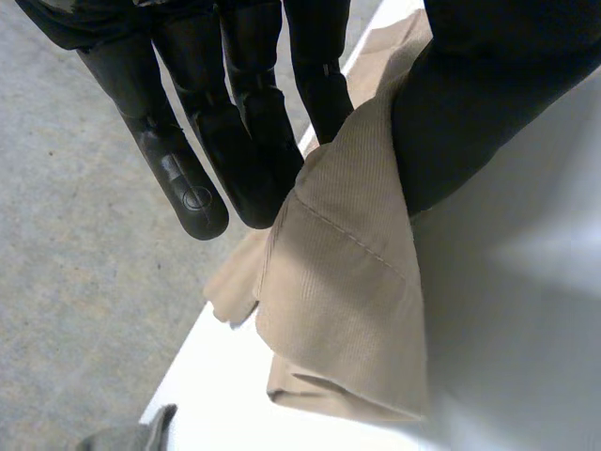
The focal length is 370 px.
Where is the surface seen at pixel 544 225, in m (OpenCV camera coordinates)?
(0.106, -0.001, 0.160)

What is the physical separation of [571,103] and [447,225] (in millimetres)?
82

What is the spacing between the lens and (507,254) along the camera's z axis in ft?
0.543

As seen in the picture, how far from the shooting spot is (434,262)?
0.201m

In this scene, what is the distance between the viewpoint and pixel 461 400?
156 mm

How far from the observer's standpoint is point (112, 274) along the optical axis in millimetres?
578

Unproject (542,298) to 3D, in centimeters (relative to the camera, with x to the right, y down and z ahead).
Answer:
(9.7, 2.8, 14.8)

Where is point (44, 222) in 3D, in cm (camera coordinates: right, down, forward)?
(-38.1, -1.0, 54.2)

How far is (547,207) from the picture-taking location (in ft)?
0.532

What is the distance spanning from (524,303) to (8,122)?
65.6cm

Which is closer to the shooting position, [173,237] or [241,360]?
[241,360]

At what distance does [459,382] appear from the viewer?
0.158 meters

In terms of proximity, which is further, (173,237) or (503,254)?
(173,237)

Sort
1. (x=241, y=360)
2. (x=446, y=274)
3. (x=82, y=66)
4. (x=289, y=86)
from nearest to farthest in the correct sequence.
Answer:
(x=446, y=274)
(x=241, y=360)
(x=82, y=66)
(x=289, y=86)

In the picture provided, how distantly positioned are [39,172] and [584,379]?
0.649m

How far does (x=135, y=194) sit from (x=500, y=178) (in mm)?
544

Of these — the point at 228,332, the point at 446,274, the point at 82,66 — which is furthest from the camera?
the point at 82,66

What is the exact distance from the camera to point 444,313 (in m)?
0.179

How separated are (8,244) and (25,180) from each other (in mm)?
95

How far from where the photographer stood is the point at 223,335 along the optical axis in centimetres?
45.6

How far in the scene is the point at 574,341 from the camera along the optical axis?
0.435ft

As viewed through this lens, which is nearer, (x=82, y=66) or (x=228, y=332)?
(x=228, y=332)

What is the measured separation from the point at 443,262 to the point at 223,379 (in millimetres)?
280
